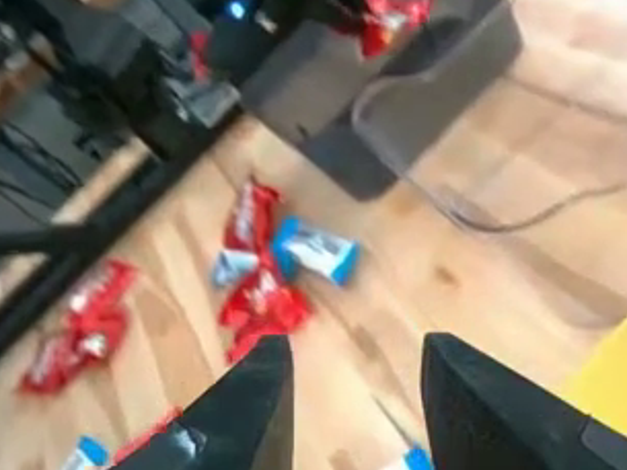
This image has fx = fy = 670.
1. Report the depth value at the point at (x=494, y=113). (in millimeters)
Roughly 477 millimeters from the viewpoint.
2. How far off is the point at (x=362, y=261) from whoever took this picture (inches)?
I'd estimate 18.5 inches.
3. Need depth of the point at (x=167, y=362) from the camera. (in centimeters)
Depth: 54.0 centimeters.
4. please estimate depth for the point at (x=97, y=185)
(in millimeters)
Looks like 818 millimeters.
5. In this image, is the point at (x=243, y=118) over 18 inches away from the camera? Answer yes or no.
yes
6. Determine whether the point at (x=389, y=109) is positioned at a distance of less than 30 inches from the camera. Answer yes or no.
yes
